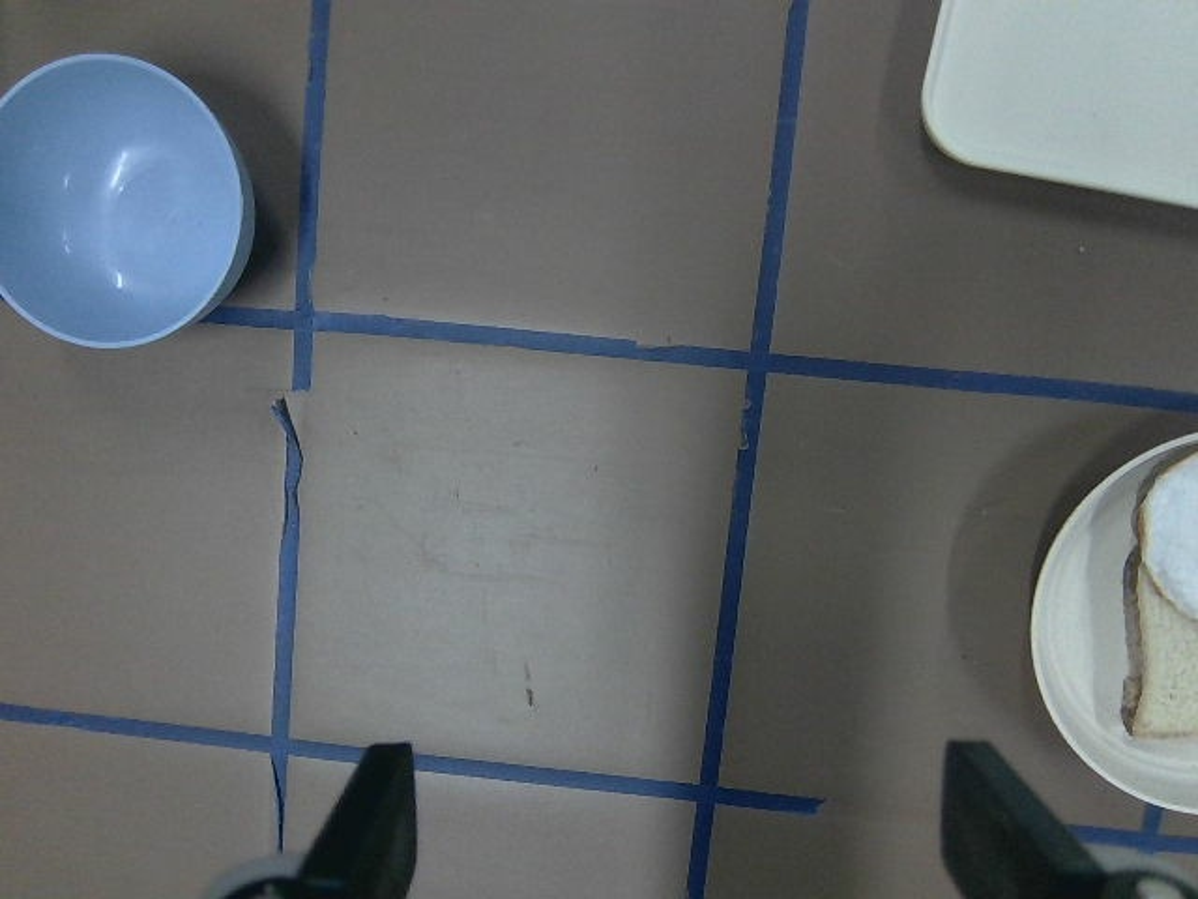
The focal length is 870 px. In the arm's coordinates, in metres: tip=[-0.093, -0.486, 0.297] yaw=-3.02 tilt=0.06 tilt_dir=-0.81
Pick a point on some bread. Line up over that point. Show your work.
Bread: at (1163, 566)
Going straight down, the gripper lands at: (652, 522)
Gap right in the image ≈ 0.251 m
Gap up in the image ≈ -0.022 m
Image right, in the arm's axes = (cos(yaw), sin(yaw)) = (cos(-3.02), sin(-3.02)) = (-0.993, -0.121)
Image up, in the arm's axes = (-sin(yaw), cos(yaw)) = (0.121, -0.993)
Move = gap right · image right + gap up · image up = 0.251 · (-0.993, -0.121) + (-0.022) · (0.121, -0.993) = (-0.252, -0.009) m
New position = tip + move = (-0.093, -0.486) + (-0.252, -0.009) = (-0.345, -0.495) m
Distance to move = √((-0.252)² + (-0.009)²) = 0.252 m
Lined up before the move (within 0.02 m)? 0.252 ≥ 0.02, so no
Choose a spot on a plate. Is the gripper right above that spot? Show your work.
Plate: at (1079, 632)
Going straight down, the gripper lands at: (652, 522)
Gap right in the image ≈ 0.220 m
Gap up in the image ≈ -0.060 m
Image right, in the arm's axes = (cos(yaw), sin(yaw)) = (cos(-3.02), sin(-3.02)) = (-0.993, -0.121)
Image up, in the arm's axes = (-sin(yaw), cos(yaw)) = (0.121, -0.993)
Move = gap right · image right + gap up · image up = 0.220 · (-0.993, -0.121) + (-0.060) · (0.121, -0.993) = (-0.226, 0.033) m
New position = tip + move = (-0.093, -0.486) + (-0.226, 0.033) = (-0.319, -0.453) m
Distance to move = √((-0.226)² + 0.033²) = 0.228 m
Lined up (within 0.02 m)? 0.228 ≥ 0.02, so no
